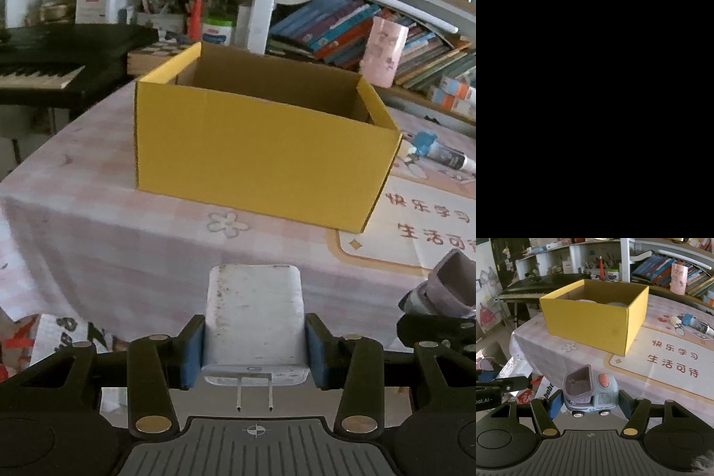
How much is the distance from the white plug-in charger at pixel [255, 322] to the open yellow cardboard box at pixel [261, 148]? Report lengths in millimeters. -> ~200 mm.
Give me the range from the camera to the open yellow cardboard box at pixel [261, 148]. Report lengths in millimeters. -> ~295 mm.
Please compare the black keyboard piano at pixel [8, 63] and the white plug-in charger at pixel [255, 322] and say which is nearer to the camera. -> The white plug-in charger.
The spot at pixel [392, 6] is it farther from camera than the spot at pixel [278, 130]? -> Yes.
Tell me how far into the scene the spot at pixel [260, 231] sits, measured from the camera. Report lengths in millimeters. -> ~326 mm.
How much farther away does the spot at pixel [249, 287] sit than the spot at pixel [178, 361]? Report lengths in millimeters. -> ~41 mm.
What depth would a depth sensor at the camera report for the spot at pixel [151, 421]? Report lengths in millimeters. -> ~62 mm.
Please tell me the depth of the spot at pixel [249, 54] as seen from the camera. Report lengths in millimeters. -> ~425 mm.
